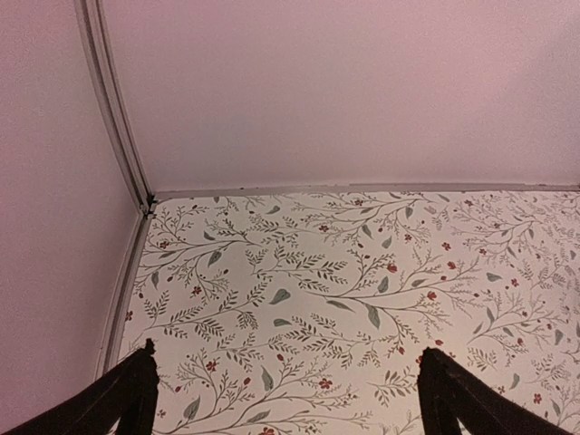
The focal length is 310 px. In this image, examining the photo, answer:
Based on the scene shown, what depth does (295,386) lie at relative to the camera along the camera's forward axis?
32.3cm

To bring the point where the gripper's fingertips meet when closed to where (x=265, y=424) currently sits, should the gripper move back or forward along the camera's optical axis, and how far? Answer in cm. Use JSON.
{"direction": "forward", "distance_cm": 19.6}

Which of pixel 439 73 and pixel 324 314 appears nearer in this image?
pixel 324 314

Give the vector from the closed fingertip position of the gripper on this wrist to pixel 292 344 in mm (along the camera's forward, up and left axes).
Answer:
(268, -112, -6)

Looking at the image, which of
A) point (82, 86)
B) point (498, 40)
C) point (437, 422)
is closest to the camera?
point (437, 422)

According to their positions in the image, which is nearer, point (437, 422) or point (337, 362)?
point (437, 422)

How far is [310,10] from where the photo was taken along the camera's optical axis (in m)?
0.367

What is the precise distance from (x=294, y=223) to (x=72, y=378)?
40.8 cm

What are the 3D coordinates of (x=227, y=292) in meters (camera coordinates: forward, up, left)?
(0.413, -0.109, 0.082)

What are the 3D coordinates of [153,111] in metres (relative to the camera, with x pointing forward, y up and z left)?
(0.456, 0.166, 0.218)

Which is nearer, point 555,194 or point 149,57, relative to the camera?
point 149,57

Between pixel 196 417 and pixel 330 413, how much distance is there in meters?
0.153

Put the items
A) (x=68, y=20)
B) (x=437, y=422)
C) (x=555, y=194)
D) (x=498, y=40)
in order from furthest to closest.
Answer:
(x=555, y=194), (x=498, y=40), (x=68, y=20), (x=437, y=422)

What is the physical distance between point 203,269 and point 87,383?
24.7 centimetres

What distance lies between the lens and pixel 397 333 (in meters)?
0.368

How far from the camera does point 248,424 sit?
289mm

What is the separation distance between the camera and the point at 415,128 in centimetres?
51.0

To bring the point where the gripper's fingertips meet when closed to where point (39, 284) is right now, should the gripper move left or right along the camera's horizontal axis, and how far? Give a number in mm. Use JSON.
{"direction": "left", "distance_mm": 280}

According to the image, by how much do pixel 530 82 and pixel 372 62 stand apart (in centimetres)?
34.2

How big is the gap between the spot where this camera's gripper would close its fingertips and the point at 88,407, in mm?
63

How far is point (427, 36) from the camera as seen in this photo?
1.288ft

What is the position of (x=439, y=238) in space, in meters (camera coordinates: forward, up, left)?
(0.484, -0.044, -0.261)

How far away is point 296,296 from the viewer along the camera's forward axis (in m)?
0.412

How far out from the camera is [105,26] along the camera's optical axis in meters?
0.342

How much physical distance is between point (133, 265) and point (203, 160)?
0.218 meters

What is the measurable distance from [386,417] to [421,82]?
0.491m

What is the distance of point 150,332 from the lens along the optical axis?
36.3cm
